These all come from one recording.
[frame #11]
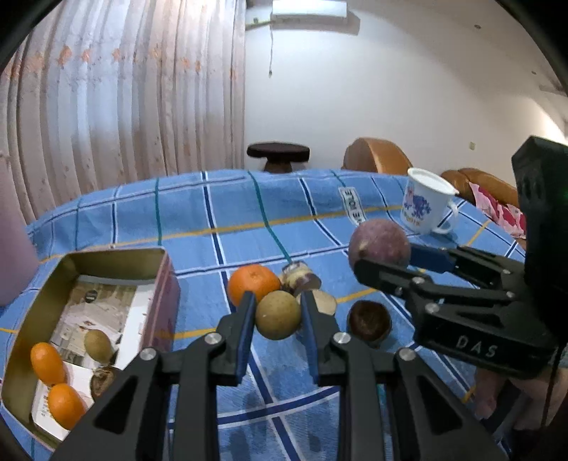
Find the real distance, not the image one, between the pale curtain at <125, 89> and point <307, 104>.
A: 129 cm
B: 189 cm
B
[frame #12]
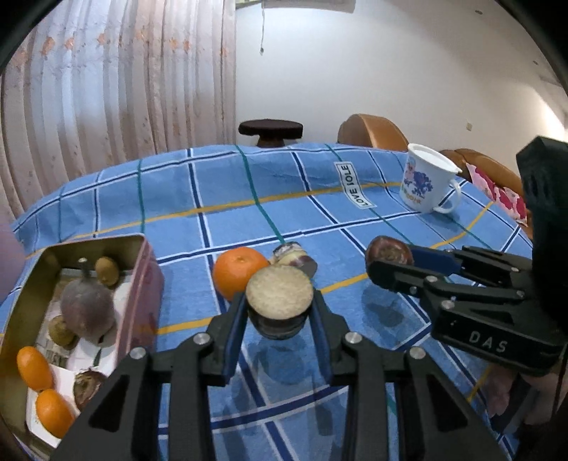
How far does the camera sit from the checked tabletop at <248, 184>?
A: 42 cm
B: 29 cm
B
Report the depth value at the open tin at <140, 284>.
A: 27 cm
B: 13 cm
B
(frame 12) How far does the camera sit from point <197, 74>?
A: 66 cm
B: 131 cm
B
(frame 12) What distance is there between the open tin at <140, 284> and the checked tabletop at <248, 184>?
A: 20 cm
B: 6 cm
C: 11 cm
A
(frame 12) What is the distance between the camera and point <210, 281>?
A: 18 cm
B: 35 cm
A
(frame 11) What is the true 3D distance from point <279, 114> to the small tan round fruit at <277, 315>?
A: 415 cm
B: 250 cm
B
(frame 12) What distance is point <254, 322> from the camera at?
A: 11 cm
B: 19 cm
A
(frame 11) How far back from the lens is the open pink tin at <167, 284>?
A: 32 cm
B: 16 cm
B
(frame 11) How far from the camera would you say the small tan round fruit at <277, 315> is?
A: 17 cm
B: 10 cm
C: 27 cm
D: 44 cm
B
